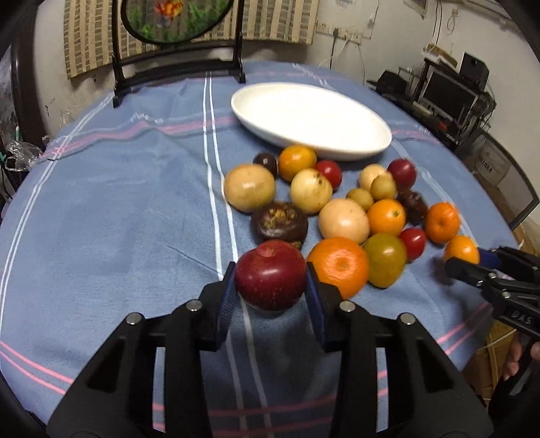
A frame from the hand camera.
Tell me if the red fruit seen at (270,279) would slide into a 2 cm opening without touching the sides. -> No
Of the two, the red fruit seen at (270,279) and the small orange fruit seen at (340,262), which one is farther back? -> The small orange fruit
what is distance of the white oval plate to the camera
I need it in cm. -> 31.7 cm
